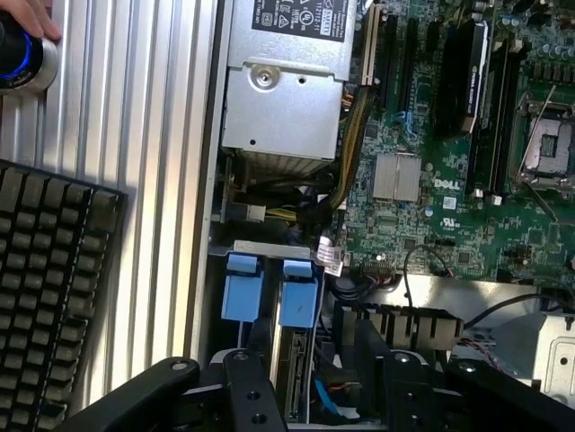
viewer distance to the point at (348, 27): 0.192 m
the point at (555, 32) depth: 0.351 m
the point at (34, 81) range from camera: 0.329 m
